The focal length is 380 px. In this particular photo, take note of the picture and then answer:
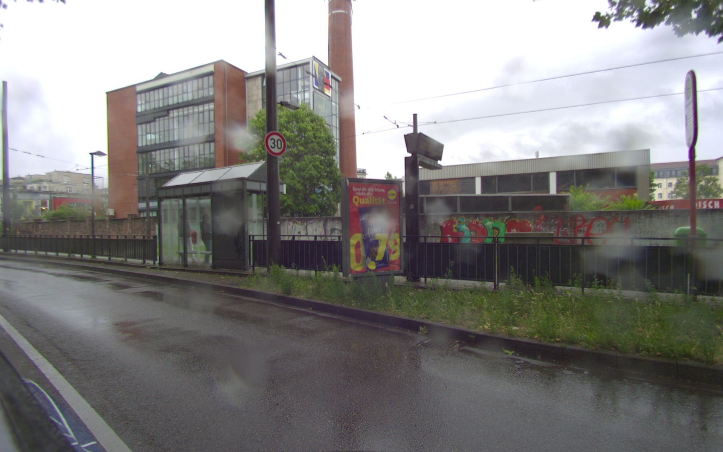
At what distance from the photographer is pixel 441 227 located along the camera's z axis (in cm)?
1732

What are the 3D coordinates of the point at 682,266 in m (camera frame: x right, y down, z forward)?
(5.09, 0.64, 5.85)

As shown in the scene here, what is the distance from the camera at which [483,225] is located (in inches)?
653

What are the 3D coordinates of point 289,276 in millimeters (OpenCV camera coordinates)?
(-1514, 1158, 8611)

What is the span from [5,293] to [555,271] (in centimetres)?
1244

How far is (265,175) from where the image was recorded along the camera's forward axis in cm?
1106

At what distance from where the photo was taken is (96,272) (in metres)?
14.0

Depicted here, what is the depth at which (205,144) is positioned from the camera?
39026 millimetres

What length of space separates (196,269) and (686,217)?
18.4 m

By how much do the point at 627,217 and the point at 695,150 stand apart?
11004mm

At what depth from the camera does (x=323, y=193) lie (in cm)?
3330

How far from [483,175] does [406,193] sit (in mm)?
16296

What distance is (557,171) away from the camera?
69.2ft

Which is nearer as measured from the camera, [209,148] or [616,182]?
[616,182]

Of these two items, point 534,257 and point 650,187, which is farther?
point 650,187

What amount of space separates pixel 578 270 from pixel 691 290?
151cm

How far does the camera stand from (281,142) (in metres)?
9.34

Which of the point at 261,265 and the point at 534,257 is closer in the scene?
the point at 534,257

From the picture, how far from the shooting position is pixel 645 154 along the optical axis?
19298mm

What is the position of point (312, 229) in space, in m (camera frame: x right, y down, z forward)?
(-2.39, 0.27, 20.80)

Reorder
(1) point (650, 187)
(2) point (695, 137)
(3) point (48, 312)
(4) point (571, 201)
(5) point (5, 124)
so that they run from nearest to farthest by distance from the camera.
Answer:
(2) point (695, 137), (3) point (48, 312), (4) point (571, 201), (1) point (650, 187), (5) point (5, 124)

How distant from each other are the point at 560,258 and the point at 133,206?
157 feet

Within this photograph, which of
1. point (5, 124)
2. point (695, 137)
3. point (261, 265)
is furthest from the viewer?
point (5, 124)
